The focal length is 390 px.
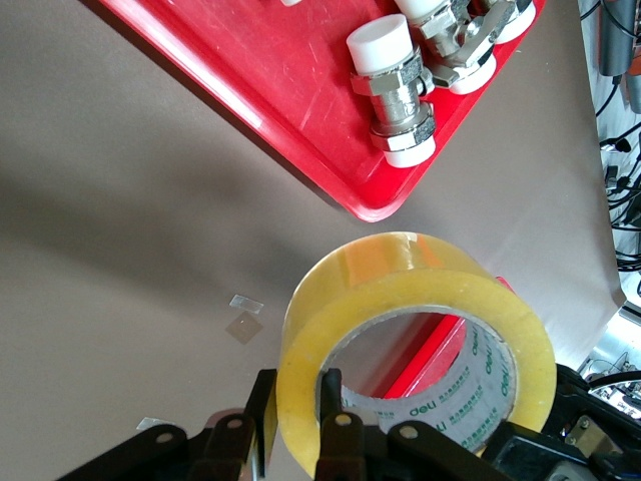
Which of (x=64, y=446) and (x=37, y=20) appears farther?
(x=64, y=446)

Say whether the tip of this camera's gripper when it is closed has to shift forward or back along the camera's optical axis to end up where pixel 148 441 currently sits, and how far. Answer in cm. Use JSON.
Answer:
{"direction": "back", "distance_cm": 5.7}

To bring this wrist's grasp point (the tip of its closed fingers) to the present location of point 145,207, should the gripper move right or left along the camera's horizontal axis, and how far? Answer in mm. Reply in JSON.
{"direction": "left", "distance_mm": 105}

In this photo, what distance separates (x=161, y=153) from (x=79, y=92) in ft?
0.172

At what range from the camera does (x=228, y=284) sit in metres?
0.312

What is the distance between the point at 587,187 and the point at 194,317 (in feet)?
2.047

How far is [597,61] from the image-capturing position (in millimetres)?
487

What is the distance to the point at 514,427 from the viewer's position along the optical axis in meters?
0.156

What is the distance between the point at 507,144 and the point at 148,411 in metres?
0.455

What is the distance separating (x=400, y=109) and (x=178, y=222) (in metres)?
0.176

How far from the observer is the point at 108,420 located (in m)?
0.306

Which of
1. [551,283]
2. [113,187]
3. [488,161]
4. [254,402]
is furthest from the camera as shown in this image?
[551,283]

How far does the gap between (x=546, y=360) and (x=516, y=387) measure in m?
0.016

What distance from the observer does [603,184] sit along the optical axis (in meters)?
0.645

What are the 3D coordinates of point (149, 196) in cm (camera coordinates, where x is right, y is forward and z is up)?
(-11.2, 24.9, 3.1)

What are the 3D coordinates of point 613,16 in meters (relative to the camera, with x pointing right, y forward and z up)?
(0.327, 0.436, 0.257)

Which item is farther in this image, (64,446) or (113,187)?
(64,446)

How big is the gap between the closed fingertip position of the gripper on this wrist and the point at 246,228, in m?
0.162

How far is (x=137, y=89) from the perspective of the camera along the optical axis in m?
0.220

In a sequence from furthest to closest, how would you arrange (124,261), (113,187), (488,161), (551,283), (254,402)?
(551,283), (488,161), (124,261), (113,187), (254,402)

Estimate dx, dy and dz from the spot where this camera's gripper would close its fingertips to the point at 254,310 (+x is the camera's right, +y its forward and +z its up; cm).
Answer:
(-5.0, 17.5, 0.5)

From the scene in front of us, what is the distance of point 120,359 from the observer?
11.34 inches

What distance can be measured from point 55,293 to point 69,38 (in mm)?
149

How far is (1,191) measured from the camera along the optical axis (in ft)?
0.676

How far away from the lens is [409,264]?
5.38 inches

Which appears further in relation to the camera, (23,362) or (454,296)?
(23,362)

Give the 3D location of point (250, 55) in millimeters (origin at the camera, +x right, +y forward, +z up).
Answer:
(-46, 244, 119)
